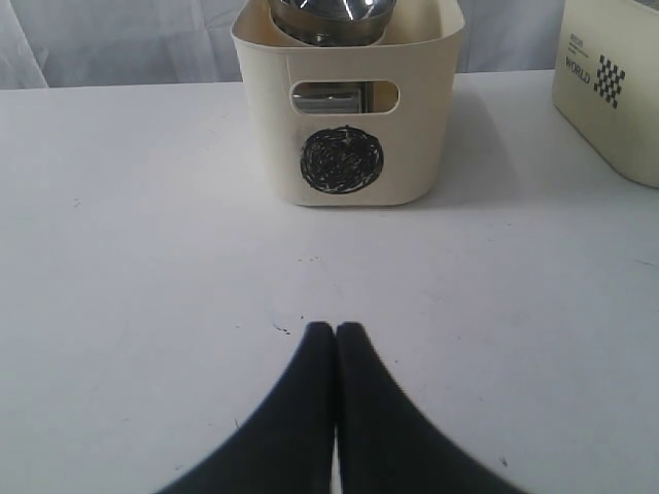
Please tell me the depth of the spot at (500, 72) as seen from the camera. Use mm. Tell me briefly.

The spot at (500, 72) is at a depth of 683 millimetres.

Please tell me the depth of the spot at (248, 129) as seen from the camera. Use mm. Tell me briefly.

The spot at (248, 129) is at a depth of 582 millimetres.

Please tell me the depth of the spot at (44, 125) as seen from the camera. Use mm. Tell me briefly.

The spot at (44, 125) is at a depth of 612 millimetres.

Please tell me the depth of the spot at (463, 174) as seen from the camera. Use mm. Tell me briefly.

The spot at (463, 174) is at a depth of 482 millimetres.

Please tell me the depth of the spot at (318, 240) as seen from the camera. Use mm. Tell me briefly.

The spot at (318, 240) is at a depth of 408 millimetres.

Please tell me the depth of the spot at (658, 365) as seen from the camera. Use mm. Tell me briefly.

The spot at (658, 365) is at a depth of 298 millimetres.

